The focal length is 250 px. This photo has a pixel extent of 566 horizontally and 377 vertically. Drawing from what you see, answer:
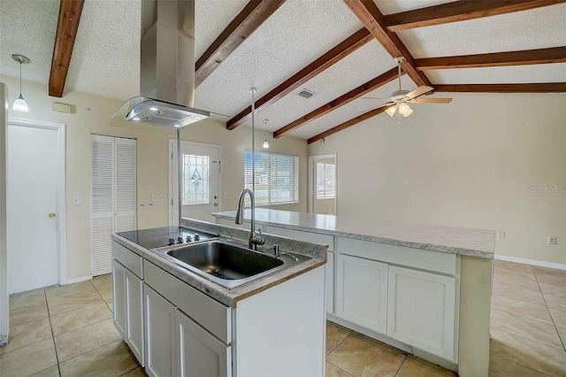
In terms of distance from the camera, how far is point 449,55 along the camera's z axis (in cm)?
342

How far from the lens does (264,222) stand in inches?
104

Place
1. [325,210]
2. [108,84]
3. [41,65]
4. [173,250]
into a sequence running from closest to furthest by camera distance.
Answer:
[173,250], [41,65], [108,84], [325,210]

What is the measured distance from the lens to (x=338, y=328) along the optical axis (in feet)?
7.58

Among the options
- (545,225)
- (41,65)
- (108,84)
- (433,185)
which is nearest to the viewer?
(41,65)

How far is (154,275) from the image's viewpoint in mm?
1436

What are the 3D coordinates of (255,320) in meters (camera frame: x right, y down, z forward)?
(-0.11, 0.54, 1.03)

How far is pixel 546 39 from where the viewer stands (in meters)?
2.80

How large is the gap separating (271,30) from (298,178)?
421 cm

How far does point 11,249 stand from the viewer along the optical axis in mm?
2924

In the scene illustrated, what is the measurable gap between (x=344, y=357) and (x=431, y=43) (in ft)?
11.9

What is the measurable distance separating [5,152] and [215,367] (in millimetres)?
2386

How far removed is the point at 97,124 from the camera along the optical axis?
346 centimetres

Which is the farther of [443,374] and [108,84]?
[108,84]

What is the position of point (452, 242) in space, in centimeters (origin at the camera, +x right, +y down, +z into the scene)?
(114, 36, 171)

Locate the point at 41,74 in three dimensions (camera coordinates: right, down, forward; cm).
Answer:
(-275, -129, 289)

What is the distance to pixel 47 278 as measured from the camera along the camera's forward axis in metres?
3.17

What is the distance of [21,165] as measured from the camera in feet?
9.69

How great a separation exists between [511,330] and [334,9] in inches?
137

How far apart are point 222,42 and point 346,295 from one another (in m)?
2.77

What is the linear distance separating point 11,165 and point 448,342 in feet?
15.0

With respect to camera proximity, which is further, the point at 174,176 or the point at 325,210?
the point at 325,210

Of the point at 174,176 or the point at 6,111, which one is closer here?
the point at 6,111
